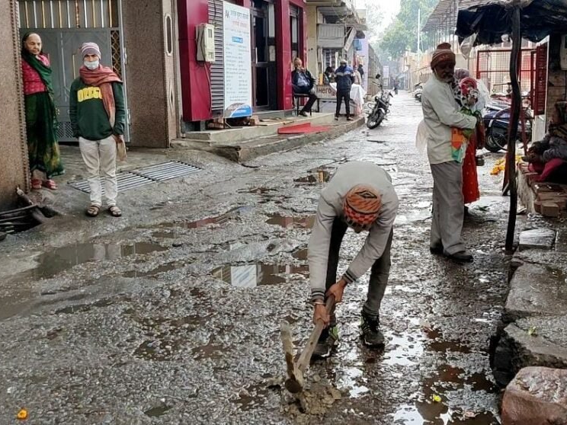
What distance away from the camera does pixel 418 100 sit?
3654cm

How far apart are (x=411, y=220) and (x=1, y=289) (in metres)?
4.04

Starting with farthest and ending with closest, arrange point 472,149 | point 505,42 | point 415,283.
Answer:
point 505,42, point 472,149, point 415,283

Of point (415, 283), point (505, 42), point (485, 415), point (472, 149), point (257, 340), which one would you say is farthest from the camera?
point (505, 42)

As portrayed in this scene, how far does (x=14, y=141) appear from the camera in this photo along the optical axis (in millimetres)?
7166

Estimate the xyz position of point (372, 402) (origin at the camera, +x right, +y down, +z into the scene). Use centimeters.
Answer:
(43, 92, 325)

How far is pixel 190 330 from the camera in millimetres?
4165

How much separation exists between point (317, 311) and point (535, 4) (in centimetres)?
418

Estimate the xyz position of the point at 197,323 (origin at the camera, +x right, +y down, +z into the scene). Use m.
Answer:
(-0.54, 0.70, 4.28)

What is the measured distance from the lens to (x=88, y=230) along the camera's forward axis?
6.83 meters

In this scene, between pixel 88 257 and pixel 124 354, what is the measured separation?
2.24 metres

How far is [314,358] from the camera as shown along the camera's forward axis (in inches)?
146

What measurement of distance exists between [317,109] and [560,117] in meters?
14.6

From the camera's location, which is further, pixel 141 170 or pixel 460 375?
pixel 141 170

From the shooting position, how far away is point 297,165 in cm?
1155

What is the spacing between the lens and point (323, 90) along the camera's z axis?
73.7 feet

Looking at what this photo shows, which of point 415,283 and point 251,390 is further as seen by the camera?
point 415,283

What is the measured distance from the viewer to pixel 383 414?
10.3 feet

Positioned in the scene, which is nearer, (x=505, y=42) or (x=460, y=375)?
(x=460, y=375)

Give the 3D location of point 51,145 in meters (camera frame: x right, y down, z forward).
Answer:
(-2.64, -0.76, 7.84)

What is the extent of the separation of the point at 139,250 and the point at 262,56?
38.9 feet

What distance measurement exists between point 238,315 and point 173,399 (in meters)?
1.15

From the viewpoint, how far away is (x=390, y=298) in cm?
471
